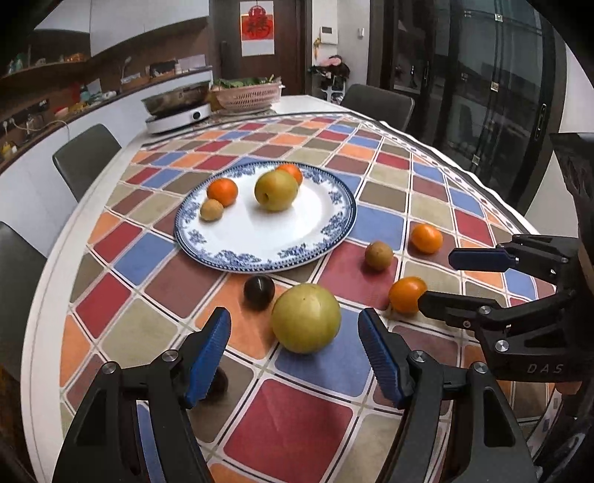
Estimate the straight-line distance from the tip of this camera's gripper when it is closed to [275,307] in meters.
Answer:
0.02

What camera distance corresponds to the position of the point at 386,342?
8.5 cm

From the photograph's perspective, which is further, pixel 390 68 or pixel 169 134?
pixel 390 68

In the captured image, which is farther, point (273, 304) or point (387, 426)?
point (273, 304)

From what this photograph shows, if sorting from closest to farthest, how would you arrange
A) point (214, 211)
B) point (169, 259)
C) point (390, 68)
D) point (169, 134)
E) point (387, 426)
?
point (387, 426) < point (169, 259) < point (214, 211) < point (169, 134) < point (390, 68)

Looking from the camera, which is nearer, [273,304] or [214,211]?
[273,304]

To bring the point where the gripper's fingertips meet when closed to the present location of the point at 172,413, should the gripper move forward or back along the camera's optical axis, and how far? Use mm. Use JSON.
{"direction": "back", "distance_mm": 82}

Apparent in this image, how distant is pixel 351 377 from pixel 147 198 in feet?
1.23

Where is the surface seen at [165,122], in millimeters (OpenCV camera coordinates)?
(-414, -418, 557)

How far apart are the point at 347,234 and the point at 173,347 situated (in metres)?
0.19

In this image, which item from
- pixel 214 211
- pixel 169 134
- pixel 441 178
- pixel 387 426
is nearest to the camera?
pixel 387 426

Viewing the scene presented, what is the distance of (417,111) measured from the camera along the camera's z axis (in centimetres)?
128.2

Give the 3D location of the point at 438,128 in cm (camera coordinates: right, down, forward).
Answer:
(95.0, -81.8, 111.9)

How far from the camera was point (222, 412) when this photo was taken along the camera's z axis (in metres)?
0.12

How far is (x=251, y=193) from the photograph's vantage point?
297mm

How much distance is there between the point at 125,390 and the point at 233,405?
0.299 feet

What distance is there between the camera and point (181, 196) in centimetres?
30.7

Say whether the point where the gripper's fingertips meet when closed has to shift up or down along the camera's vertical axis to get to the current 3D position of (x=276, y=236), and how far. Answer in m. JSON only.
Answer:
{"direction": "up", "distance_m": 0.052}

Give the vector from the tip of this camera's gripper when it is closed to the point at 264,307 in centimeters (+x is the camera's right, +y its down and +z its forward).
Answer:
(-2.4, 1.1, 5.3)

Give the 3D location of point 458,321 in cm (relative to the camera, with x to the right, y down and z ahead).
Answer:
(9.3, 3.9, 10.1)

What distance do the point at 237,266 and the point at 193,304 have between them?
0.05 metres

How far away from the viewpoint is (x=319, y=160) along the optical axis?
1.235 ft

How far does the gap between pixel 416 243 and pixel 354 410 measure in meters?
0.17

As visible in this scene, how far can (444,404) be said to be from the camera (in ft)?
0.38

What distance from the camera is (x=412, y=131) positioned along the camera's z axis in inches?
56.16

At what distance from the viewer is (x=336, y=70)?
1.57 m

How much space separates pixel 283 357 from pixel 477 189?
0.48m
